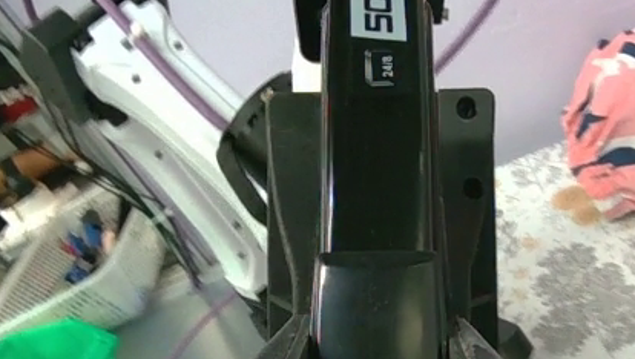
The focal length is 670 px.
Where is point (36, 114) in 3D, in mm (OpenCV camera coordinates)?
(-357, -80, 898)

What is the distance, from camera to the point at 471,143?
23.5 centimetres

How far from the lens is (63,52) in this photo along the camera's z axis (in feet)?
1.465

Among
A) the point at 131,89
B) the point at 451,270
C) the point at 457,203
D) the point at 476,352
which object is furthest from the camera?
the point at 131,89

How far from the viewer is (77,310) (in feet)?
3.086

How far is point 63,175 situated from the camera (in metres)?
1.651

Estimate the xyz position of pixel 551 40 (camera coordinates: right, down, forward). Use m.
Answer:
(0.282, -0.166, 0.791)

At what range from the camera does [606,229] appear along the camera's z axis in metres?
0.641

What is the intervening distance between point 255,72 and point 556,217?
0.404 meters

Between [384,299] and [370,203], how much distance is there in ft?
0.072

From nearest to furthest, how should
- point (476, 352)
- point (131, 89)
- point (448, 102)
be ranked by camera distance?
point (476, 352), point (448, 102), point (131, 89)

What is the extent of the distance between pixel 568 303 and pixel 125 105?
416 mm

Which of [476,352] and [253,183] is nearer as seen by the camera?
[476,352]

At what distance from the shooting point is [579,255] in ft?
2.076

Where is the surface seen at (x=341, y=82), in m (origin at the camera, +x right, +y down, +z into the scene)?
(0.006, -0.021, 0.152)

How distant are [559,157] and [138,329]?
0.629 metres

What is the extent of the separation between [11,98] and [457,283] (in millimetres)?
828

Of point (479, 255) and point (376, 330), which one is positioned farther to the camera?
point (479, 255)

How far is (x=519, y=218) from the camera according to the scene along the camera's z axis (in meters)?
0.726

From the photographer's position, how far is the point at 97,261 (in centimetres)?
104.2

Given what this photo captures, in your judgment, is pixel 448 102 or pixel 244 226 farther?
pixel 244 226

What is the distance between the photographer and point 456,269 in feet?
0.659

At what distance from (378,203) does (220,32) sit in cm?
72.4
